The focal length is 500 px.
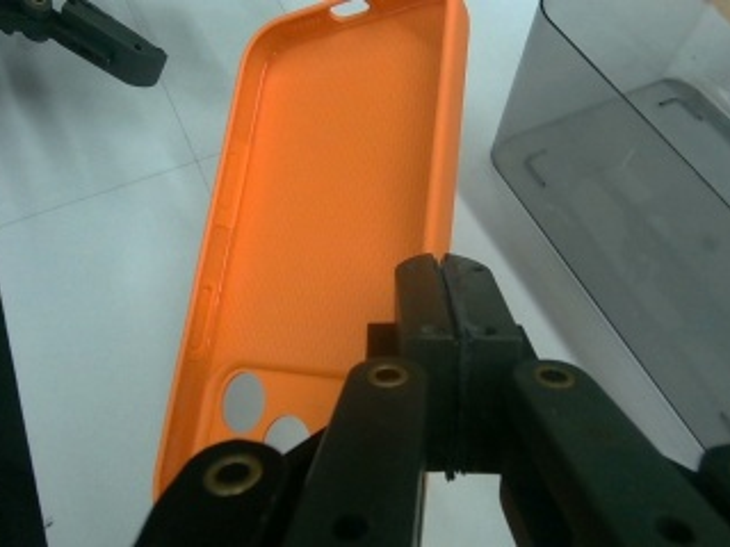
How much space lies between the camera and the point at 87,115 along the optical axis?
11.68 inches

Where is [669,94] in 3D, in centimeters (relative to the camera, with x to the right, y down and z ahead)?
(20.1, -11.8, 31.4)

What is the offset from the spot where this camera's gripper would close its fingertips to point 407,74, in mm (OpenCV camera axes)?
(-4, -60, 20)

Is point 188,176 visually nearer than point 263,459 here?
No

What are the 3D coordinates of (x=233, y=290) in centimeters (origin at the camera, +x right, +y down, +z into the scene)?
(-3.8, 0.5, 14.6)

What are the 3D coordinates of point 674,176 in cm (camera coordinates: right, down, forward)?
(11.1, -3.5, 17.0)

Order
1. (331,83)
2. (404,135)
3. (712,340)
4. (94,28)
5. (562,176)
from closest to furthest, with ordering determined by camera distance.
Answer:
1. (404,135)
2. (331,83)
3. (712,340)
4. (94,28)
5. (562,176)

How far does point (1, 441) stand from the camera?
310mm

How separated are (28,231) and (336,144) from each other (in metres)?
0.20

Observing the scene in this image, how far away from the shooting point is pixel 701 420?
0.21 m

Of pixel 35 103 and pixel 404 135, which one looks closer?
pixel 404 135

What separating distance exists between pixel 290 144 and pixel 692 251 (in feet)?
0.49

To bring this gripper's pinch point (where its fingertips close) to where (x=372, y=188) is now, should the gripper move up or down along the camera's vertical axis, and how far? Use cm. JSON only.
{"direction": "up", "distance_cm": 2.8}

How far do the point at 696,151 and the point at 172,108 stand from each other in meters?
0.32

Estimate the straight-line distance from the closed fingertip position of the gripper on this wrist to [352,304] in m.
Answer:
0.02

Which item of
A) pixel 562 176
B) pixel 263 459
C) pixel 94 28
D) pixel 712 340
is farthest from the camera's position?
pixel 562 176

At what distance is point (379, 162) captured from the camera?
129 mm

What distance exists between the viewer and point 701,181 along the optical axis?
0.16 meters

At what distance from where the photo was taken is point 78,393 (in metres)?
0.23

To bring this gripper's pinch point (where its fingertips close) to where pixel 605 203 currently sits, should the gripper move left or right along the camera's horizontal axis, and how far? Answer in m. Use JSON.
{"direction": "right", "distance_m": 0.090}

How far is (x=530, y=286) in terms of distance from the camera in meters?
0.25

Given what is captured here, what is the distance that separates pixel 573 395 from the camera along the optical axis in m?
0.06

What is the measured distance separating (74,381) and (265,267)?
0.14 metres

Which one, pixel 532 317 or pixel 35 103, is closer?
pixel 532 317

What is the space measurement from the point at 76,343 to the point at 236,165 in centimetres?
14.1

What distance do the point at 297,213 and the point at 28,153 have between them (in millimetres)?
224

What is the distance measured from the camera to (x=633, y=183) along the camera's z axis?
0.626ft
